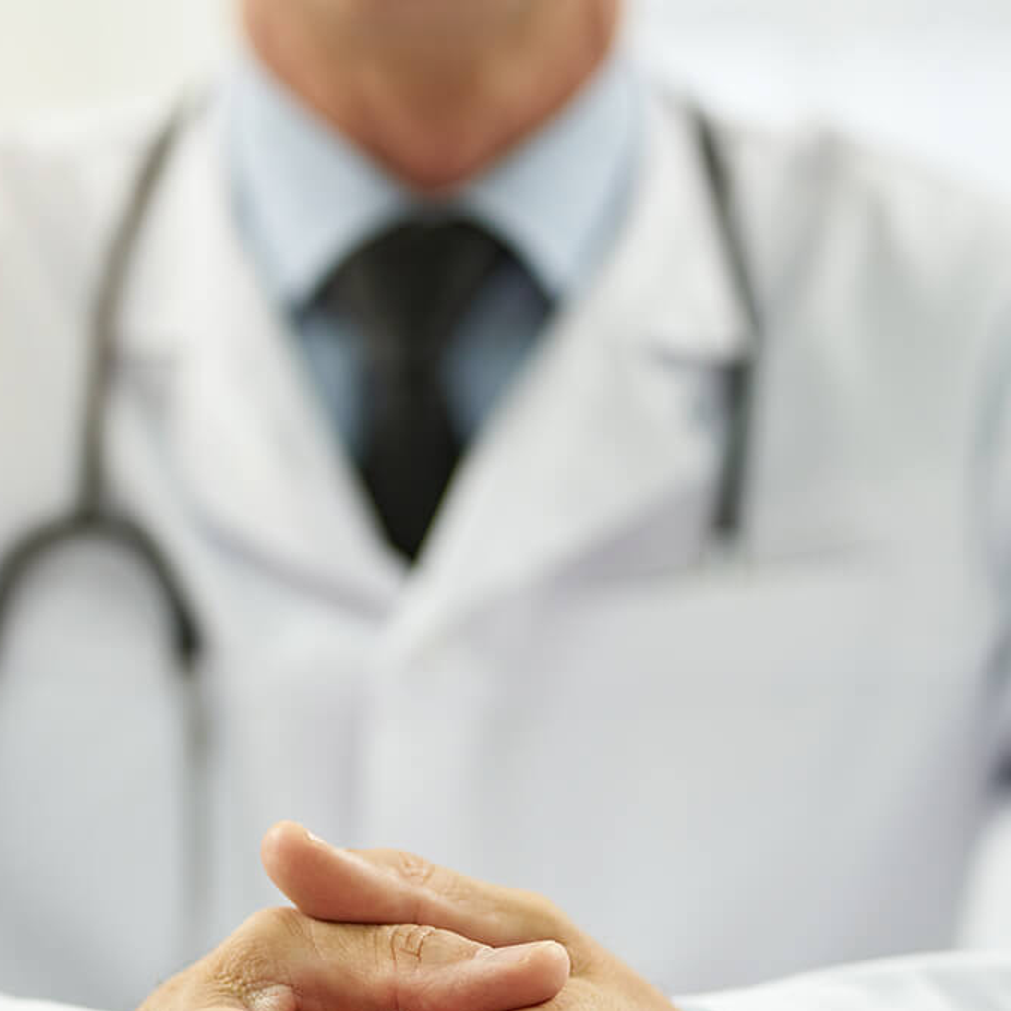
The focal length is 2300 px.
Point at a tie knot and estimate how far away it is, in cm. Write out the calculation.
Pixel: (413, 285)
Edges: (350, 326), (492, 234)
Apparent span = √((492 − 350)² + (326 − 234)²) = 169 px
Actual span ≈ 5.7 cm
Distance = focal length × actual span ÷ apparent span = 2300 × 5.7 ÷ 169 = 77.6 cm
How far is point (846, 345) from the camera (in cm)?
77.9
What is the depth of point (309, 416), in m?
0.75
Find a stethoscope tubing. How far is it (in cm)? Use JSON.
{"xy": [159, 563], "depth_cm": 74.0}
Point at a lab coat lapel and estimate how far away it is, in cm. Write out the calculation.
Pixel: (600, 402)
Edges: (438, 627), (708, 191)
Apparent span = √((708 − 438)² + (627 − 191)²) = 513 px
Actual span ≈ 16.8 cm
Distance = focal length × actual span ÷ apparent span = 2300 × 16.8 ÷ 513 = 75.3 cm
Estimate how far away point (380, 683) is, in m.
0.72
